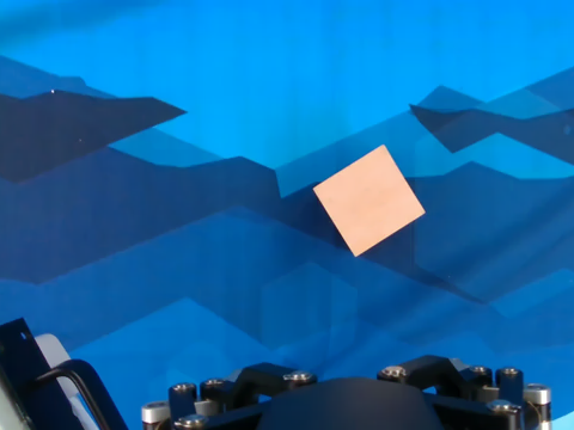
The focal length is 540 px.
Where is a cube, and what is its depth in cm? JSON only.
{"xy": [367, 197], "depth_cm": 38.9}
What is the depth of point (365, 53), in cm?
44.5
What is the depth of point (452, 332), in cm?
45.0
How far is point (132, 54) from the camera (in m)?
0.440
